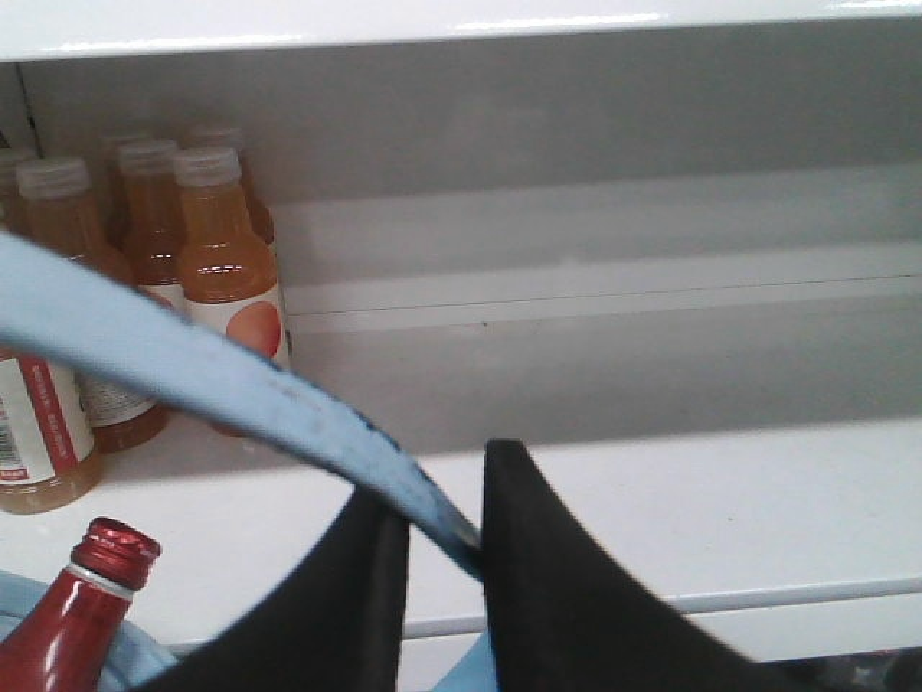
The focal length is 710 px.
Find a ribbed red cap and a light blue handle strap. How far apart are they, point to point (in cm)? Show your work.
Ribbed red cap: pixel (113, 548), depth ≈ 27.3 cm
Light blue handle strap: pixel (65, 313), depth ≈ 7.0 cm
Gap in the image plane ≈ 12.5 cm
Depth gap = 27.3 - 7.0 = 20.3 cm
Distance = √(gap in the image plane² + depth gap²) = √(12.5² + 20.3²) = 23.8 cm
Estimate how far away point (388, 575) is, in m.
0.078
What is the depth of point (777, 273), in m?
0.664
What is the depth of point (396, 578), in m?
0.081
